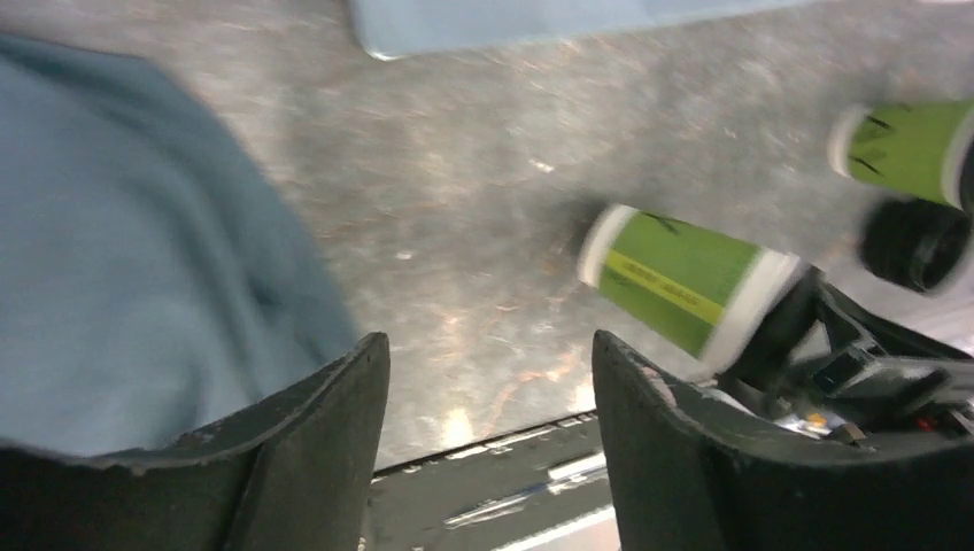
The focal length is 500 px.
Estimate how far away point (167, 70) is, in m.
0.24
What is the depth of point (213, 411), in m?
0.19
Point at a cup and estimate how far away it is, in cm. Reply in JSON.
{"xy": [698, 281], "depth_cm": 28.8}
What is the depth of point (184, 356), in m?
0.18
